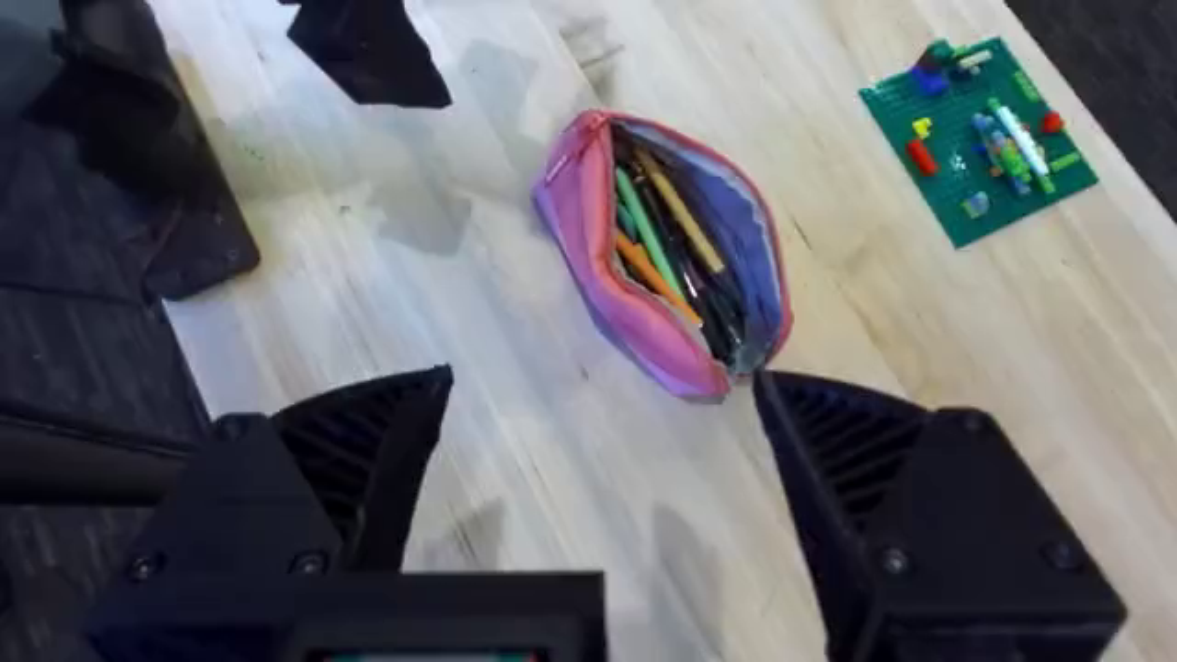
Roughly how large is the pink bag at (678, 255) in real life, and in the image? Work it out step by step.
Physical span ≈ 21.0 cm
Opposite edges: (561, 138), (775, 352)
Span in the image = sqrt((775 - 561)^2 + (352 - 138)^2) = 303 px
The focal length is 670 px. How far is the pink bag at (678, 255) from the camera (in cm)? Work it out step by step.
Distance = focal length * physical span / span in the image = 670 * 21.0 / 303 = 46.4 cm
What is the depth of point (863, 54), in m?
0.600
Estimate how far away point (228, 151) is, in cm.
50.5
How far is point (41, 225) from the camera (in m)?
1.346
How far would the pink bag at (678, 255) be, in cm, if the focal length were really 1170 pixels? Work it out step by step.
Distance = focal length * physical span / span in the image = 1170 * 21.0 / 303 = 81.1 cm
